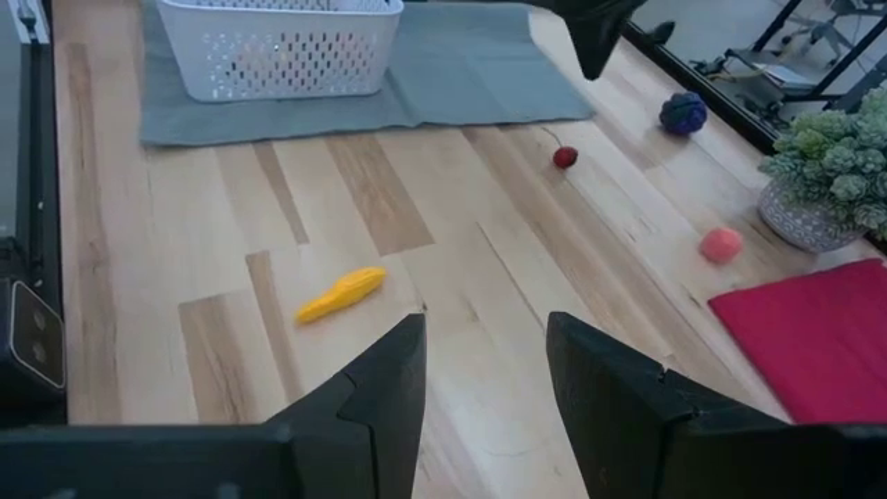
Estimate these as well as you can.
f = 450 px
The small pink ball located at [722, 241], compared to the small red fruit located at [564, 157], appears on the right side in the image.
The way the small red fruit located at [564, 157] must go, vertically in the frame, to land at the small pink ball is down.
